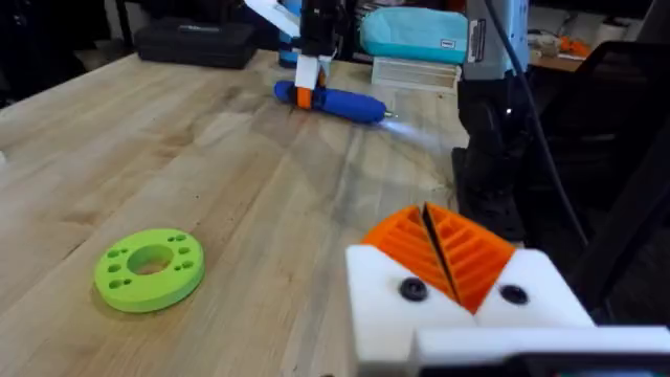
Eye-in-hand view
Prompt: Which of the screwdriver and the green disc is at the front, depth-wise?
Response: the green disc

Prompt: Report the point-to-point distance between the green disc at (150, 268) and the screwdriver at (354, 106). (in cm)
Response: 41.9 cm

Prompt: how wide would u say the green disc is
(in cm)
Response: 8.9 cm

